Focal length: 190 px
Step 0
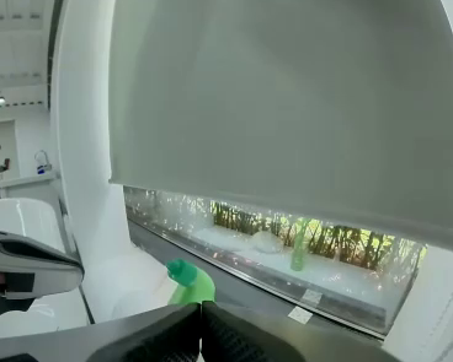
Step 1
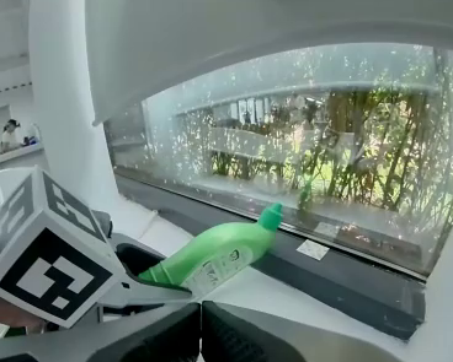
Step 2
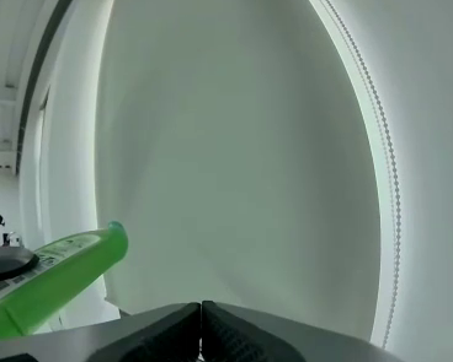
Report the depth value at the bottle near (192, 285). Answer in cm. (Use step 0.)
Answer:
Estimated at 21.6 cm.
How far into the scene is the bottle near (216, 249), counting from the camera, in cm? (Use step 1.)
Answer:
Roughly 20.8 cm from the viewpoint.
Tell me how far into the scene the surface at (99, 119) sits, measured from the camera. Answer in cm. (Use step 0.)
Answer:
The surface at (99, 119) sits about 56.9 cm away.
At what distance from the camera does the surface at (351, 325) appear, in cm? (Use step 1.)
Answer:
About 18.1 cm from the camera.
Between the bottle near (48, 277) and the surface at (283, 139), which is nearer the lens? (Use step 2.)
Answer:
The closer one is the bottle near (48, 277).
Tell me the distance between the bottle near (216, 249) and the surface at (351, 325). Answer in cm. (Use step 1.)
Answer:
About 21.0 cm, straight-line.
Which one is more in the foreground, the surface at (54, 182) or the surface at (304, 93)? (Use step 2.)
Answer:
The surface at (304, 93) is nearer.
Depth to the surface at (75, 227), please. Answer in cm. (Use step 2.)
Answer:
Close to 53.1 cm.
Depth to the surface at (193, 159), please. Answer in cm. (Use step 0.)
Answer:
It's roughly 29.5 cm from the lens.
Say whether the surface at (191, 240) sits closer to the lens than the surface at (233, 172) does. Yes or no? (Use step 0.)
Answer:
no
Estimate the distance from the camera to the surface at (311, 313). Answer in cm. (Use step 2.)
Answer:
The camera is 22.8 cm from the surface at (311, 313).
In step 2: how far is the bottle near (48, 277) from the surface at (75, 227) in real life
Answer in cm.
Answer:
Best guess: 58.4 cm.
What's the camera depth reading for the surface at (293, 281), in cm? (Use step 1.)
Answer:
Approximately 25.3 cm.
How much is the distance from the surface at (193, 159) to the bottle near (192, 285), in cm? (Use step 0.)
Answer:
I get 18.8 cm.
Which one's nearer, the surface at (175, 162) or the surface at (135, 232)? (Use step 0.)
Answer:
The surface at (175, 162) is nearer.
